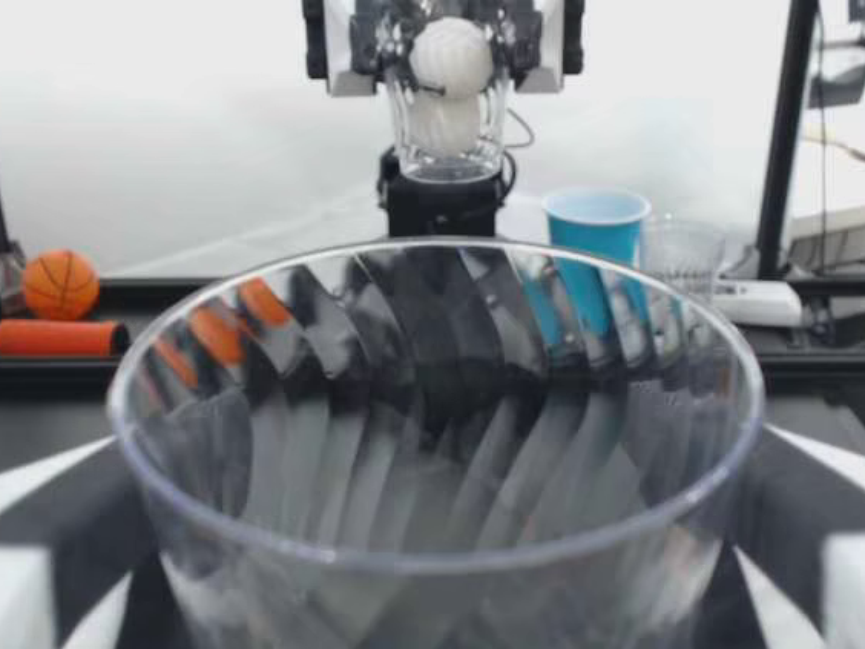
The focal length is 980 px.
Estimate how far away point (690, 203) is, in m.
1.03
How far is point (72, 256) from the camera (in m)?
0.90
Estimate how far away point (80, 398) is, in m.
0.77
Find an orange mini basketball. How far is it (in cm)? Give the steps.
Location: (60, 283)
Edge pixels: (22, 285), (98, 285)
Apparent size = 98 - 22 = 76 px
Real size ≈ 6.6 cm
Distance = focal length * real size / apparent size = 980 * 6.6 / 76 = 85.1 cm
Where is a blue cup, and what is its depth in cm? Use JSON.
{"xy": [595, 230], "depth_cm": 82.3}
